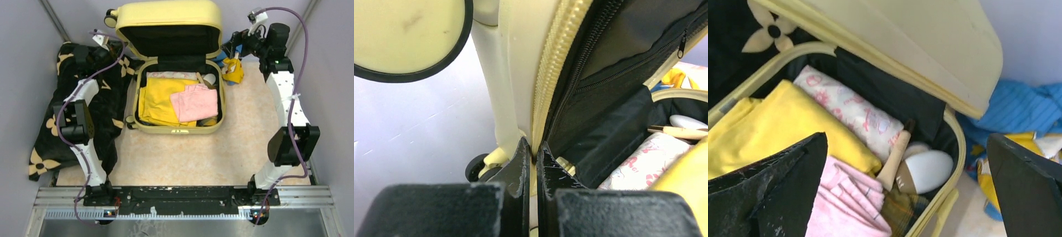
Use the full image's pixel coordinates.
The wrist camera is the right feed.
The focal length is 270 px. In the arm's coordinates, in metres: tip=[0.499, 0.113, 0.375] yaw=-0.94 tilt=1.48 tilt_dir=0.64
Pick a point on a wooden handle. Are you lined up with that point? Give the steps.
Wooden handle: pixel (893, 162)
Spot straight below the gripper: (922, 224)
Error right in the picture: about -0.043 m
Error up in the picture: about 0.093 m
Picture right, in the arm's axes = (cos(yaw), sin(yaw)) = (cos(-0.94), sin(-0.94)) = (0.590, -0.808)
Picture up, in the arm's axes = (-sin(yaw), cos(yaw)) = (0.808, 0.590)
Move = error right * picture right + error up * picture up = -0.043 * (0.590, -0.808) + 0.093 * (0.808, 0.590) = (0.050, 0.090) m
Target = tip + move = (0.499, 0.113) + (0.050, 0.090) = (0.549, 0.203) m
Distance to move = sqrt(0.050^2 + 0.090^2) = 0.103 m
Lined up (within 0.02 m)? 0.103 >= 0.02, so no
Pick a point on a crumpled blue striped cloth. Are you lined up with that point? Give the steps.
Crumpled blue striped cloth: pixel (1039, 110)
Spot straight below the gripper: (922, 224)
Error right in the picture: about 0.176 m
Error up in the picture: about 0.145 m
Picture right, in the arm's axes = (cos(yaw), sin(yaw)) = (cos(-0.94), sin(-0.94)) = (0.590, -0.808)
Picture up, in the arm's axes = (-sin(yaw), cos(yaw)) = (0.808, 0.590)
Move = error right * picture right + error up * picture up = 0.176 * (0.590, -0.808) + 0.145 * (0.808, 0.590) = (0.221, -0.057) m
Target = tip + move = (0.499, 0.113) + (0.221, -0.057) = (0.720, 0.056) m
Distance to move = sqrt(0.221^2 + (-0.057)^2) = 0.228 m
Lined up (within 0.02 m)? 0.228 >= 0.02, so no
